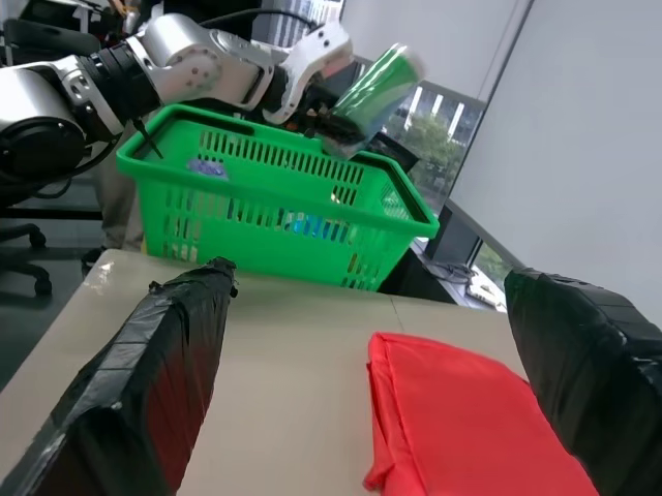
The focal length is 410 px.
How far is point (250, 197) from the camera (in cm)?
47.1
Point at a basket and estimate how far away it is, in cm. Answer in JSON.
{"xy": [279, 208], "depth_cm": 48.5}
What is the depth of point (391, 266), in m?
0.561
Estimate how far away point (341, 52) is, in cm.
38.6
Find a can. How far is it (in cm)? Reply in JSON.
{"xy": [377, 83], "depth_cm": 45.0}
